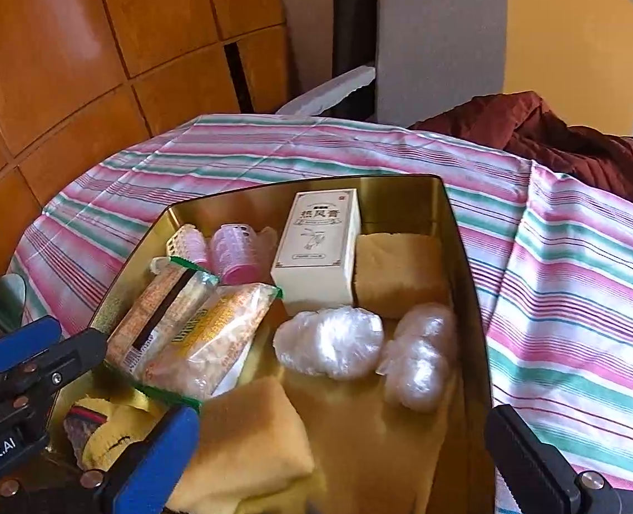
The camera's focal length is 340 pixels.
Q: What's the range from the camera to the surface at (166, 177)? Answer in centimetres. Tell me briefly.
A: Roughly 53.7 centimeters.
Q: What's the range from the camera to the surface at (189, 447)? Answer in centimetres. Tell me briefly.
A: Roughly 9.4 centimeters.
Q: What's the range from the camera to the surface at (577, 189)? Answer in centimetres. Tell me briefly.
A: Roughly 32.3 centimeters.
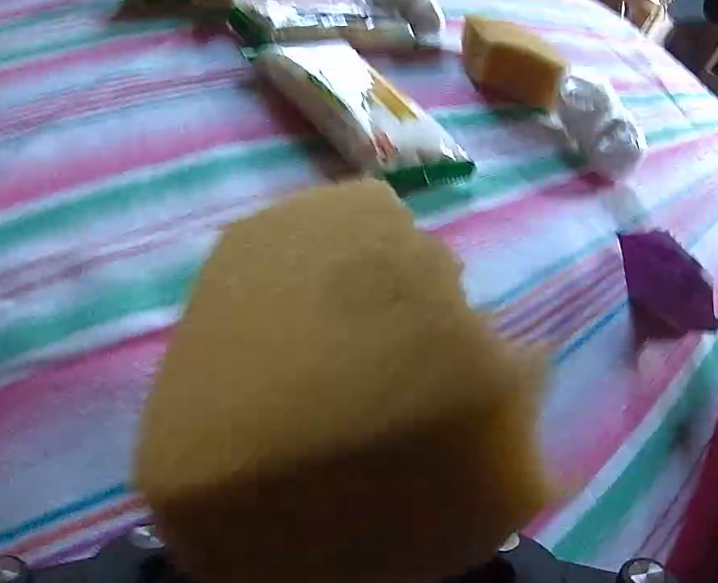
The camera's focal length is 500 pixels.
Q: What's the range from the camera to the surface at (711, 368)? Answer in centimetres. Tell me briefly.
A: Roughly 19.8 centimeters.
Q: What's the range from the camera to the surface at (635, 554)? Answer in centimetres. Tell me briefly.
A: Roughly 13.2 centimeters.
Q: What's the range from the camera to the surface at (181, 118)? Answer in centimetres. Tell me briefly.
A: Roughly 19.7 centimeters.
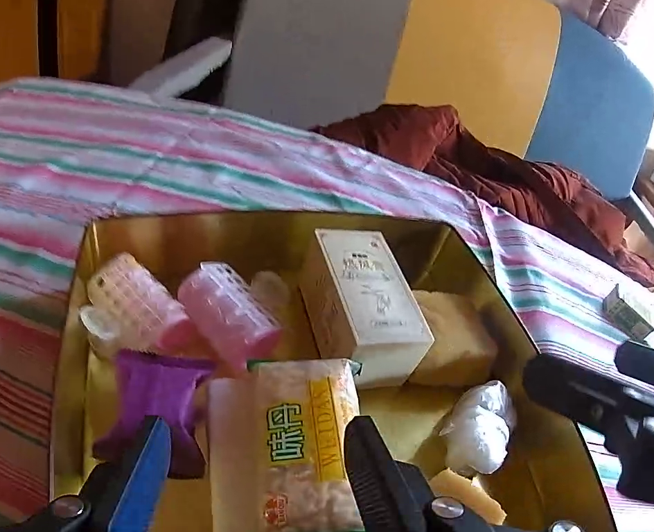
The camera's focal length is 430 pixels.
Q: What's the range from the camera to the surface at (145, 347)? Answer in centimetres. Tell me briefly.
A: Roughly 21.5 centimeters.
Q: What's the range from the camera to the surface at (589, 114)? Answer in centimetres. Tell me briefly.
A: Roughly 90.6 centimeters.
Q: What's the range from the camera to the surface at (411, 107)? Answer in centimetres. Tell me briefly.
A: Roughly 63.7 centimeters.
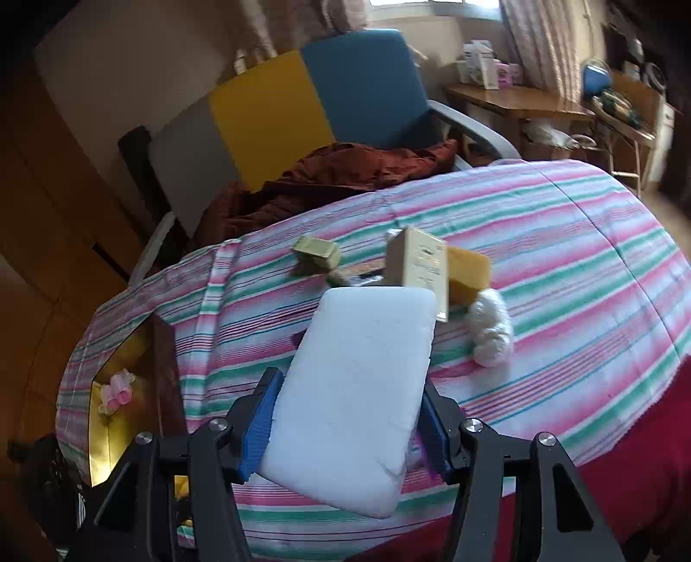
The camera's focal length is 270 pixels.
Q: What's the range from the camera to the surface at (350, 495)? Answer in centimetres. Tell me briefly.
A: Roughly 7.0 centimeters.
Q: What's the range from the camera to the surface at (549, 168)? Answer in centimetres. Tell me briefly.
A: Roughly 37.5 centimeters.
Q: What's the range from the camera to the surface at (273, 261)? Answer in centimetres. Tell me briefly.
A: Roughly 42.7 centimeters.
